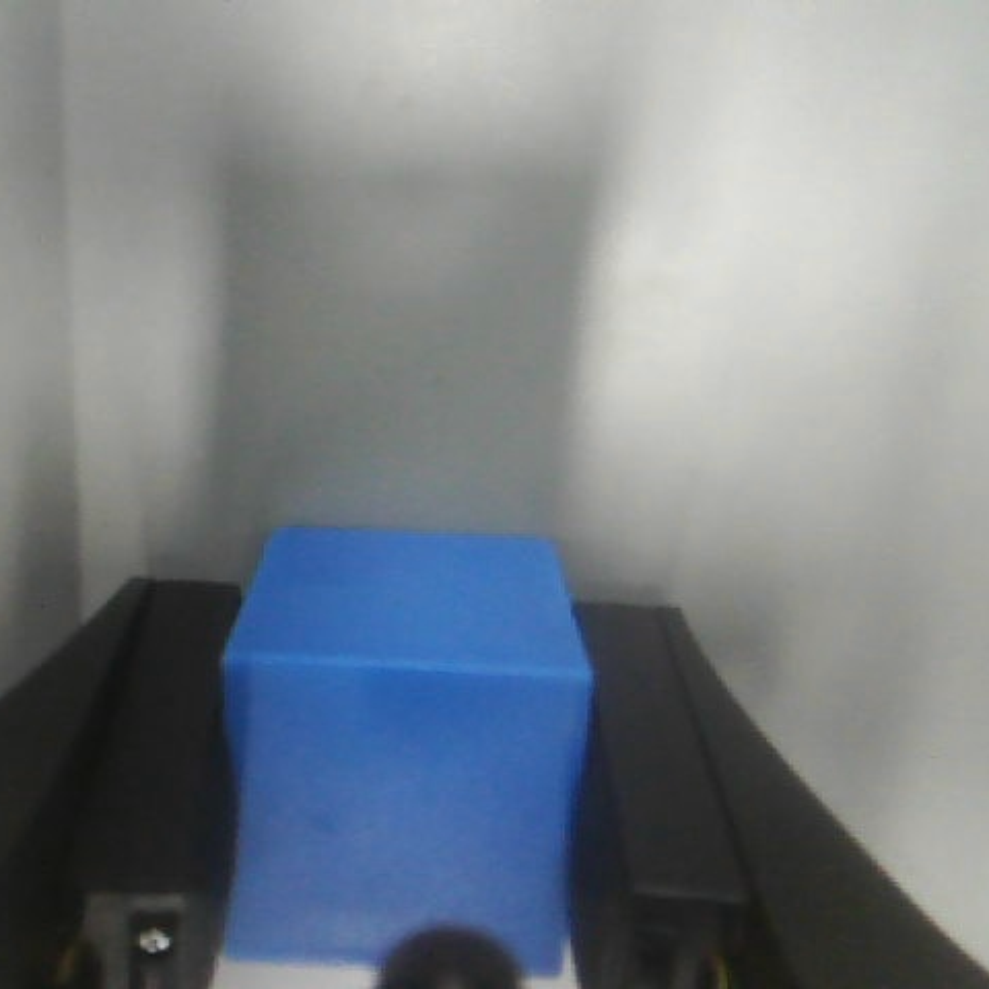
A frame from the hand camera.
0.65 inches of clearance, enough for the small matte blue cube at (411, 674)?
Nope
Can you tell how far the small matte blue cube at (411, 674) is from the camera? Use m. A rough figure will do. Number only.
0.10
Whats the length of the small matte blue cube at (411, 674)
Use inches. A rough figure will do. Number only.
2
